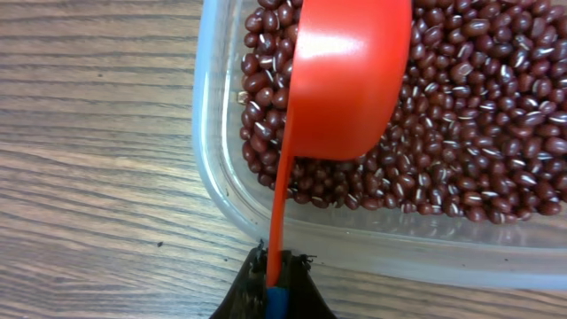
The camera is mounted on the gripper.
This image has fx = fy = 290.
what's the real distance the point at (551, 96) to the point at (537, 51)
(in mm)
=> It's about 18 millimetres.
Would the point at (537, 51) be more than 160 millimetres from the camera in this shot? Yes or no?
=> No.
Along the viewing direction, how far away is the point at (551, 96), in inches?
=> It's roughly 4.4 inches from the lens.
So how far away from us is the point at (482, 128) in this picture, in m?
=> Roughly 0.123 metres from the viewpoint.
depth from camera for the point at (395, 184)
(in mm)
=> Somewhere near 125 millimetres.
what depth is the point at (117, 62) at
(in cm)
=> About 16.2 centimetres from the camera.
